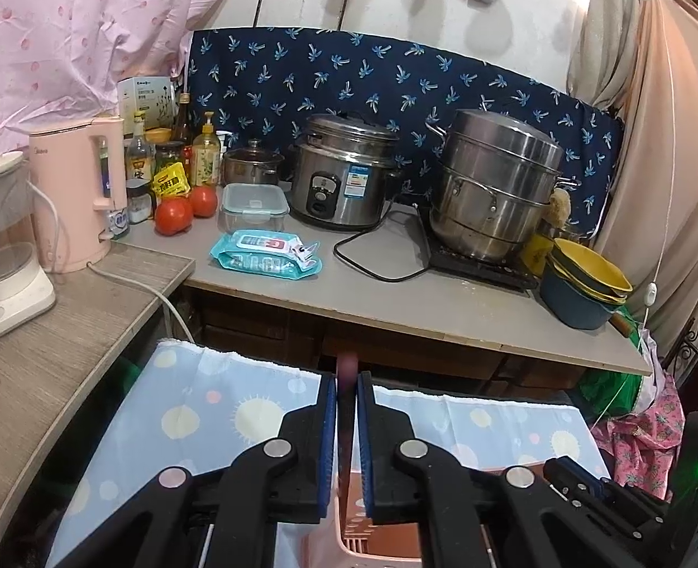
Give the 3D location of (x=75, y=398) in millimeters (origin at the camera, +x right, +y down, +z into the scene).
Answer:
(-298, 123, 269)

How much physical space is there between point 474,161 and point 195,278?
0.596 metres

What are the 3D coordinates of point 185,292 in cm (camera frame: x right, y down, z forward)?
(-35.1, 1.7, 67.8)

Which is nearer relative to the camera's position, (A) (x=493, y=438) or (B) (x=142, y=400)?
(B) (x=142, y=400)

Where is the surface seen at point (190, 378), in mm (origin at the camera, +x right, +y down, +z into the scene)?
(-199, 118, 386)

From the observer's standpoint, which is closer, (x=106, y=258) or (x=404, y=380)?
(x=106, y=258)

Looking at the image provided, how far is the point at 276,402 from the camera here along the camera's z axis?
392 millimetres

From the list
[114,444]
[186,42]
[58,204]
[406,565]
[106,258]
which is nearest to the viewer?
[406,565]

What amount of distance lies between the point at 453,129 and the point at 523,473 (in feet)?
2.530

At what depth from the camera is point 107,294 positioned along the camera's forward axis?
1.385 ft

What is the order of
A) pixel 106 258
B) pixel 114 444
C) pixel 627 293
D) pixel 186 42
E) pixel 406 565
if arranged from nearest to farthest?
pixel 406 565
pixel 114 444
pixel 106 258
pixel 627 293
pixel 186 42

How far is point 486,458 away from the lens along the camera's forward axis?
1.247 ft

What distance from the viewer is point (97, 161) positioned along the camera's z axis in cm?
41.5

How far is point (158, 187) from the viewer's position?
2.536 feet

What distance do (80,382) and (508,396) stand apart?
90.9cm

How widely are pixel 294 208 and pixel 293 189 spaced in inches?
1.82

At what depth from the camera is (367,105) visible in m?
0.918

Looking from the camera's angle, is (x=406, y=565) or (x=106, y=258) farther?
(x=106, y=258)

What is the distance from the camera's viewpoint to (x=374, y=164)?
2.488ft

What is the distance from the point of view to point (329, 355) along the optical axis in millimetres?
765

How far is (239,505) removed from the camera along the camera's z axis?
0.053m

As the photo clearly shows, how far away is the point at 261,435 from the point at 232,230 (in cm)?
46.3

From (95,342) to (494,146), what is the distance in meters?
0.769
